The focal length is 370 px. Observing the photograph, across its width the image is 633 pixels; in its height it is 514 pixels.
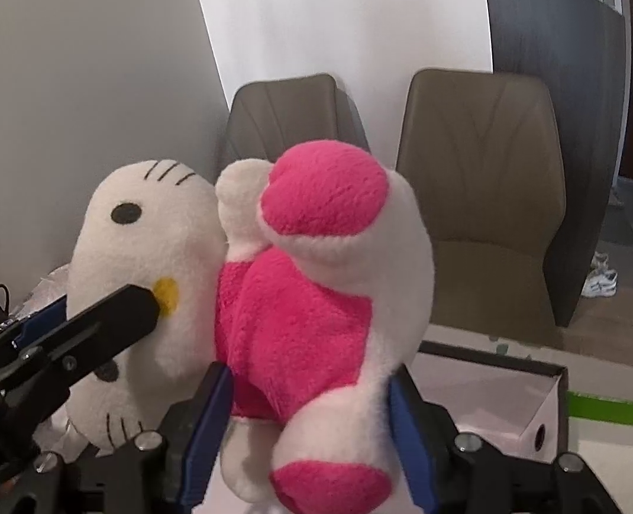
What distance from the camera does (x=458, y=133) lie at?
0.844 m

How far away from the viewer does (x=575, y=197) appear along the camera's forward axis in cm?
87.4

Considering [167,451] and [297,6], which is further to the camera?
[297,6]

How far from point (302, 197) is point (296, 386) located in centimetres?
5.9

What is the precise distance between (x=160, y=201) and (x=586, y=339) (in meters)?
1.473

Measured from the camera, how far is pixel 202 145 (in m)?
1.128

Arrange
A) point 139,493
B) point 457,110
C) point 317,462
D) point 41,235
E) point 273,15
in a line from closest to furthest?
point 139,493, point 317,462, point 41,235, point 457,110, point 273,15

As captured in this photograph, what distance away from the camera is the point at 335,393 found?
0.105m

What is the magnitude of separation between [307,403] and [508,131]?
0.914m

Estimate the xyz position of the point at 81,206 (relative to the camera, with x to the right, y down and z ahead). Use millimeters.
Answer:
(-581, -133, 760)

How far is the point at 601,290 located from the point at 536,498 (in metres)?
1.626

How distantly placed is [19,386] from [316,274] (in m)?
0.094

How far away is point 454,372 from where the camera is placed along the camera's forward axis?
10.02 inches

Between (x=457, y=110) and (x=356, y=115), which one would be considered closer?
(x=457, y=110)

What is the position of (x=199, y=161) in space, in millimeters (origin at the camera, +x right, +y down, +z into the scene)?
(-384, -319, 1131)

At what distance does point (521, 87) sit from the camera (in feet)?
2.431

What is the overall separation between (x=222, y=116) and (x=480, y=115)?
847mm

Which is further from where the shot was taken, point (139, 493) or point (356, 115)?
point (356, 115)

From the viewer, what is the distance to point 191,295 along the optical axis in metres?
0.124

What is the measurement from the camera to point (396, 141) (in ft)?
3.403

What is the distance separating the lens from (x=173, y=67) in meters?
0.941

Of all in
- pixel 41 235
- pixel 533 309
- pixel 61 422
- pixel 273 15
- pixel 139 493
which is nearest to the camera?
pixel 139 493

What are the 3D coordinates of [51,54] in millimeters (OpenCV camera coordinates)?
(-616, -491, 579)
